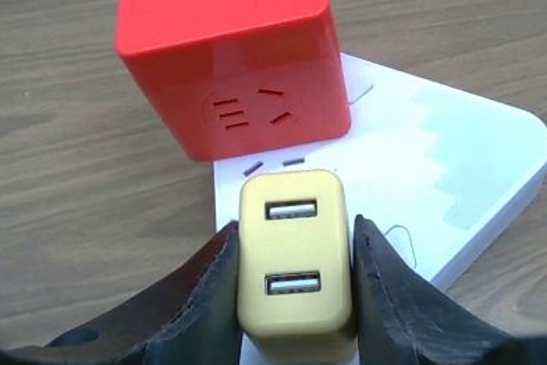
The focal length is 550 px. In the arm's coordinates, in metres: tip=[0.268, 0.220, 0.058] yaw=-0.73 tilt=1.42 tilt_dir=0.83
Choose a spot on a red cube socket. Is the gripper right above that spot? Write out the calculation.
Red cube socket: pixel (228, 43)
Where the gripper would land: (300, 236)
Gap right in the picture ≈ -0.019 m
Gap up in the picture ≈ 0.033 m
Picture right, in the arm's axes = (cos(yaw), sin(yaw)) = (cos(-0.73), sin(-0.73)) = (0.745, -0.667)
Picture up, in the arm's axes = (-sin(yaw), cos(yaw)) = (0.667, 0.745)
Move = gap right · picture right + gap up · picture up = -0.019 · (0.745, -0.667) + 0.033 · (0.667, 0.745) = (0.008, 0.037) m
Target = tip + move = (0.268, 0.220) + (0.008, 0.037) = (0.276, 0.257) m
Distance to move = √(0.008² + 0.037²) = 0.038 m
Lined up (within 0.02 m)? 0.038 ≥ 0.02, so no
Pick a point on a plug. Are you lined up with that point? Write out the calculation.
Plug: pixel (294, 280)
Where the gripper would land: (300, 236)
Gap right in the picture ≈ -0.002 m
Gap up in the picture ≈ -0.019 m
Picture right, in the arm's axes = (cos(yaw), sin(yaw)) = (cos(-0.73), sin(-0.73)) = (0.745, -0.667)
Picture up, in the arm's axes = (-sin(yaw), cos(yaw)) = (0.667, 0.745)
Move = gap right · picture right + gap up · picture up = -0.002 · (0.745, -0.667) + (-0.019) · (0.667, 0.745) = (-0.014, -0.013) m
Target = tip + move = (0.268, 0.220) + (-0.014, -0.013) = (0.254, 0.207) m
Distance to move = √((-0.014)² + (-0.013)²) = 0.019 m
Lined up (within 0.02 m)? 0.019 < 0.02, so yes
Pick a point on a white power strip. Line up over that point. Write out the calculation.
White power strip: pixel (439, 162)
Where the gripper would land: (300, 236)
Gap right in the picture ≈ 0.042 m
Gap up in the picture ≈ 0.027 m
Picture right, in the arm's axes = (cos(yaw), sin(yaw)) = (cos(-0.73), sin(-0.73)) = (0.745, -0.667)
Picture up, in the arm's axes = (-sin(yaw), cos(yaw)) = (0.667, 0.745)
Move = gap right · picture right + gap up · picture up = 0.042 · (0.745, -0.667) + 0.027 · (0.667, 0.745) = (0.049, -0.008) m
Target = tip + move = (0.268, 0.220) + (0.049, -0.008) = (0.317, 0.212) m
Distance to move = √(0.049² + (-0.008)²) = 0.050 m
Lined up before the move (within 0.02 m)? 0.050 ≥ 0.02, so no
